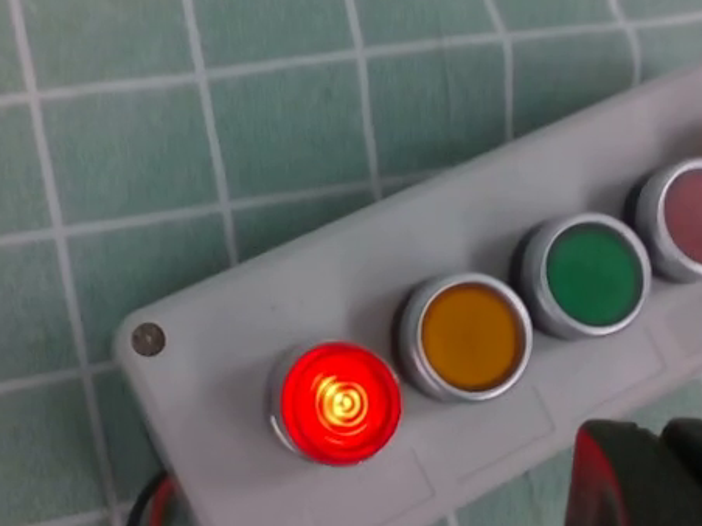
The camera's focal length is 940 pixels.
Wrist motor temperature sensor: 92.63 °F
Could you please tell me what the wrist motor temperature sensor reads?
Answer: 92.63 °F
what depth is the lit switch at (x=336, y=401) at
Tell me briefly.
Answer: The lit switch at (x=336, y=401) is at a depth of 183mm.
Seen from the camera, which is farther off, the spot at (x=681, y=263) or the spot at (x=410, y=20)? Answer in a sentence.
Answer: Of the spot at (x=681, y=263) and the spot at (x=410, y=20), the one with the larger depth is the spot at (x=410, y=20).
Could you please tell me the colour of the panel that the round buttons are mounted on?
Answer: Light grey
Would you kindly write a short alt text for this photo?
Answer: Button panel on a checked green surface
Which has the larger distance to the camera, the spot at (x=204, y=425) or the spot at (x=527, y=31)? Answer in a sentence.
Answer: When the spot at (x=204, y=425) and the spot at (x=527, y=31) are compared by camera distance, the farther is the spot at (x=527, y=31).
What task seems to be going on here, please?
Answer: Possibly pressing buttons on a control box
